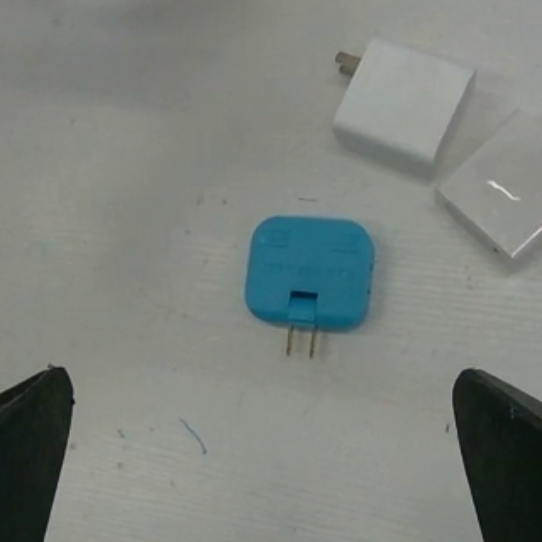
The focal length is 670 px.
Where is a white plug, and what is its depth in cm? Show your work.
Location: (407, 92)
Edges: (375, 156), (411, 49)
Size in pixels = √((411 − 375)² + (156 − 49)²) = 113 px
True size ≈ 5.5 cm
Distance from the camera = focal length × true size ÷ size in pixels = 670 × 5.5 ÷ 113 = 32.6 cm
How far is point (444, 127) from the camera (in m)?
0.323
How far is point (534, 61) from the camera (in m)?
0.347
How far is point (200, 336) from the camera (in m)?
0.375
